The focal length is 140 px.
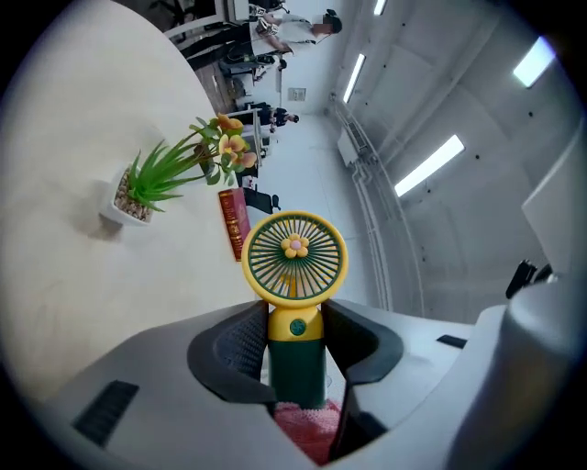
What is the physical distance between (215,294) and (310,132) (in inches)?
184.59

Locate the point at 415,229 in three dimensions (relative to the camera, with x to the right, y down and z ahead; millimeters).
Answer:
(2525, -103, 2354)

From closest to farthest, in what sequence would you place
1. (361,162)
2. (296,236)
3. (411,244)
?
(296,236) → (411,244) → (361,162)

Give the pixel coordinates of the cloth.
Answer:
[307,428]

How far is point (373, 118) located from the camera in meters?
2.629

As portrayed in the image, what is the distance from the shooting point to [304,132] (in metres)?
3.621

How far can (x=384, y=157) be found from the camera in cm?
266.5

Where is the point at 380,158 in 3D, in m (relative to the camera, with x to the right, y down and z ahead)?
(2.087, -1.820, 2.792)

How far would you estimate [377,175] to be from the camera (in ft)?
9.411

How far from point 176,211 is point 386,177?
3.571 m

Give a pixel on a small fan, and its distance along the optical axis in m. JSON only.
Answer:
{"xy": [294, 257], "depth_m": 0.095}

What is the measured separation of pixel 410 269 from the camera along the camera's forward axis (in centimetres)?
251.6

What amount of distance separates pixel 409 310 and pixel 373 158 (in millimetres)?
3512

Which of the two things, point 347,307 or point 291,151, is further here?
point 291,151

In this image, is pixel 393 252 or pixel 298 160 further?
pixel 298 160

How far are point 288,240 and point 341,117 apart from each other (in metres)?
4.993

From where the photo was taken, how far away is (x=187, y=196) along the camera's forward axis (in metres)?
0.279

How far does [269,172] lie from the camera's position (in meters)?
3.128

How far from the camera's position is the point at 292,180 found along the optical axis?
10.460 ft
